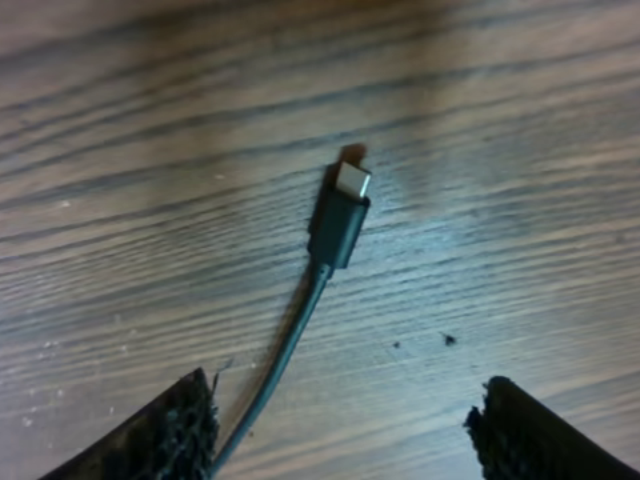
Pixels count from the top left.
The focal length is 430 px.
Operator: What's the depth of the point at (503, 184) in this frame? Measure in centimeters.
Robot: around 11.0 cm
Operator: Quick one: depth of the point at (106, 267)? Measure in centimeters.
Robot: around 12.7 cm
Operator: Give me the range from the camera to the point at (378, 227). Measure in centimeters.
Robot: around 11.8 cm
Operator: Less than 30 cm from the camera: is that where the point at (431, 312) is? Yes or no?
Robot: yes
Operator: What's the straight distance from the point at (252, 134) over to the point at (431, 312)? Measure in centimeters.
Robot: around 7.8 cm
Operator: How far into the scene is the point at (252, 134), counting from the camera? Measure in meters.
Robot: around 0.103 m
